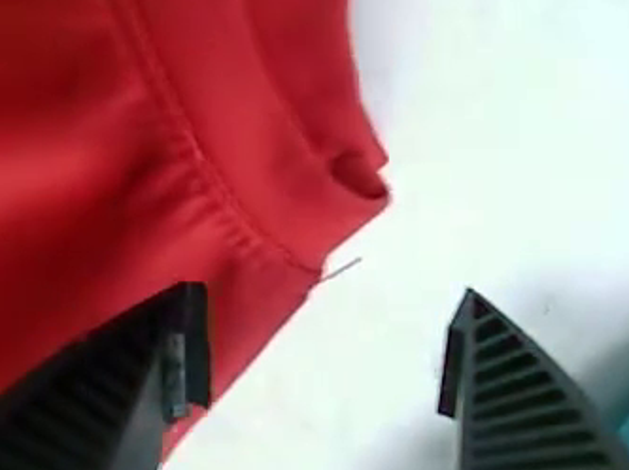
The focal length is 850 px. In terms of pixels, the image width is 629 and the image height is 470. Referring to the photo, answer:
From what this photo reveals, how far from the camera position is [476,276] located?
0.17 m

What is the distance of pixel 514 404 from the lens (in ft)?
0.34

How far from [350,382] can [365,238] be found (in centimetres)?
3.3

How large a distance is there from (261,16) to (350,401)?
82 millimetres

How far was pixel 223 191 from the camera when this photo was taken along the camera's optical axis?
0.15 metres

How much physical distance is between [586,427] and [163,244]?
3.23 inches

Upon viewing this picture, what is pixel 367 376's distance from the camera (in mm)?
177

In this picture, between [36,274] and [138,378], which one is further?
[36,274]

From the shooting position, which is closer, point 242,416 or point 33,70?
point 33,70

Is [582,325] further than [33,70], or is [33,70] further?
[582,325]

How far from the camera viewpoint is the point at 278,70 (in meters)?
0.15

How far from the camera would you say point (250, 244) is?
6.26 inches

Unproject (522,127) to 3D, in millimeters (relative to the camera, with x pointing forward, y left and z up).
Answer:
(152, -36, 19)

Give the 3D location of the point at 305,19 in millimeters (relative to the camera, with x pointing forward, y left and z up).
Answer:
(142, 2, 36)

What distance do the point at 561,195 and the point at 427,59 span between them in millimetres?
36

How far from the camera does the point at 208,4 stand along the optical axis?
0.459 ft

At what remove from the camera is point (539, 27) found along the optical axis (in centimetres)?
14.3

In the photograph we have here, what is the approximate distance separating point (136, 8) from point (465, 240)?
0.07 meters

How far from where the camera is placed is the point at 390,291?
16.7cm

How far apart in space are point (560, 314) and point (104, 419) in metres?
0.10

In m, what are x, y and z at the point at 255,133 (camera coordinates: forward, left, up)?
(0.149, 0.010, 0.018)

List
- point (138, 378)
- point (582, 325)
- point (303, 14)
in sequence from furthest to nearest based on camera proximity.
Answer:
point (582, 325)
point (303, 14)
point (138, 378)

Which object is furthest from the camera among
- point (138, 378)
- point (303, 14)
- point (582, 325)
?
point (582, 325)
